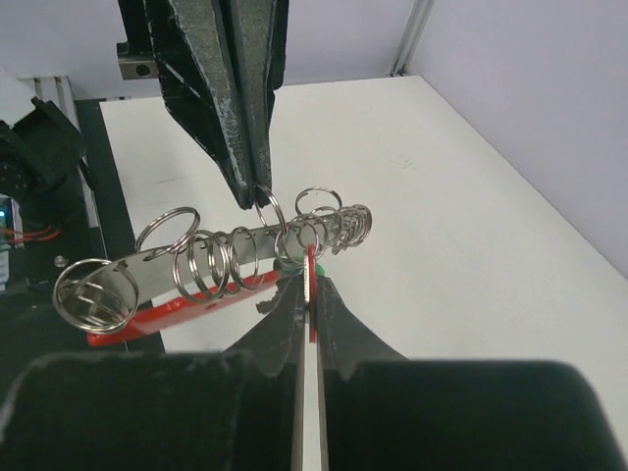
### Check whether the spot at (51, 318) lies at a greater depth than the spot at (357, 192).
no

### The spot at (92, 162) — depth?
roughly 55.4 cm

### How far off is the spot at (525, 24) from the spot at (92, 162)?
roughly 75.2 cm

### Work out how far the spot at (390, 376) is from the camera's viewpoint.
roughly 3.3 cm

